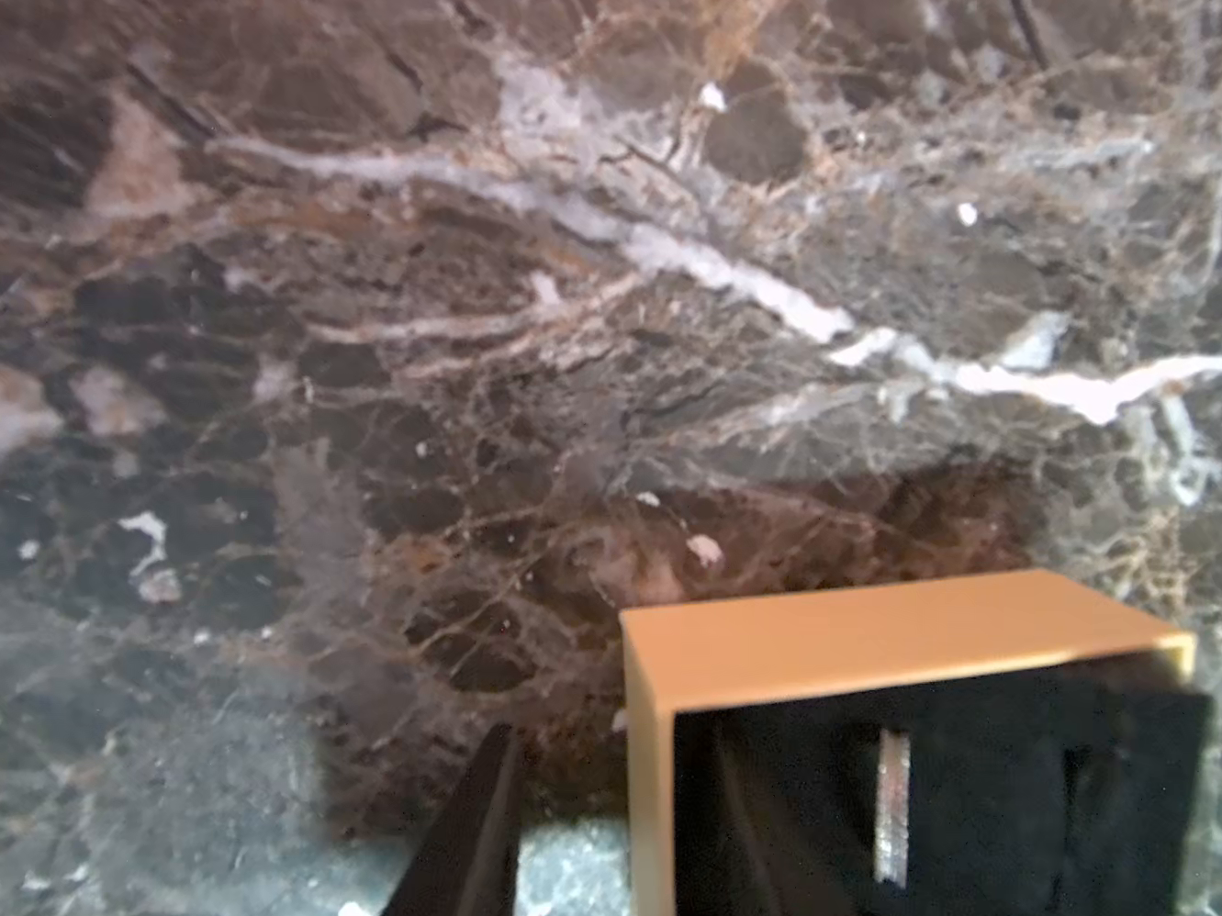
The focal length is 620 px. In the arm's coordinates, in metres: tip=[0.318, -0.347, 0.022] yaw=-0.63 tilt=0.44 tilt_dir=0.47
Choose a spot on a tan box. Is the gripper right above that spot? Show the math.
Tan box: at (735, 653)
Where the gripper would land: (607, 755)
Gap right in the image ≈ 0.016 m
Gap up in the image ≈ 0.019 m
Image right, in the arm's axes = (cos(yaw), sin(yaw)) = (cos(-0.63), sin(-0.63)) = (0.808, -0.589)
Image up, in the arm's axes = (-sin(yaw), cos(yaw)) = (0.589, 0.808)
Move = gap right × image right + gap up × image up = 0.016 × (0.808, -0.589) + 0.019 × (0.589, 0.808) = (0.024, 0.006) m
New position = tip + move = (0.318, -0.347) + (0.024, 0.006) = (0.342, -0.341) m
Distance to move = √(0.024² + 0.006²) = 0.025 m
Lined up (within 0.02 m)? 0.025 ≥ 0.02, so no
